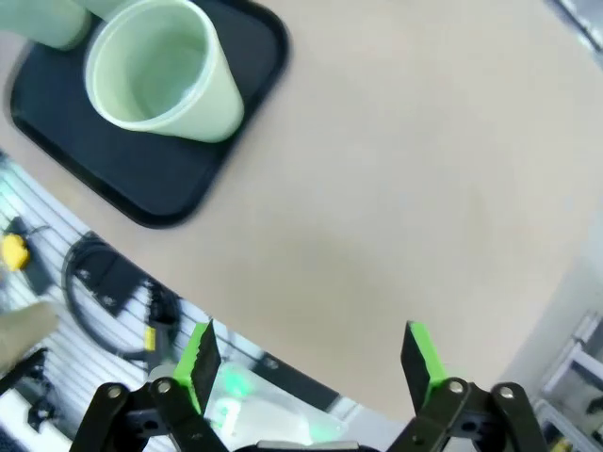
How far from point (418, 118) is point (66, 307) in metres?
0.645

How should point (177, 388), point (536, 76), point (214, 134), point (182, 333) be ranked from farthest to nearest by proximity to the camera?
1. point (182, 333)
2. point (536, 76)
3. point (214, 134)
4. point (177, 388)

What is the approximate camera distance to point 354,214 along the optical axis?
0.348 meters

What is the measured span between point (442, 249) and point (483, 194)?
0.261ft

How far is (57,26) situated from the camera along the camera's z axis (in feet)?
0.843

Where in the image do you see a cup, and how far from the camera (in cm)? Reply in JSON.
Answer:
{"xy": [165, 71], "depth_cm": 27.1}

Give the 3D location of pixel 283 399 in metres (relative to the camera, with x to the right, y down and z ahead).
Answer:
(-0.033, 0.266, 0.528)

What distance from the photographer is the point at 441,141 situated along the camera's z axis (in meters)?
0.337

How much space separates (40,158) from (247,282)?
307 millimetres

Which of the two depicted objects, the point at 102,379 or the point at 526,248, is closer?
the point at 526,248

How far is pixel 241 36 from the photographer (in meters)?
0.312

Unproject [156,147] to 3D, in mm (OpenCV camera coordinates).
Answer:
(-155, -99, 333)

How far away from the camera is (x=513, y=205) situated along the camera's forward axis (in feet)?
1.139

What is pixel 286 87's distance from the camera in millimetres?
326

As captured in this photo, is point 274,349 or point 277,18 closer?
point 277,18

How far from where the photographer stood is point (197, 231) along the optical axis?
350mm

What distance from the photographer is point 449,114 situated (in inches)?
13.07

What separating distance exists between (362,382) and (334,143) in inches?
10.67
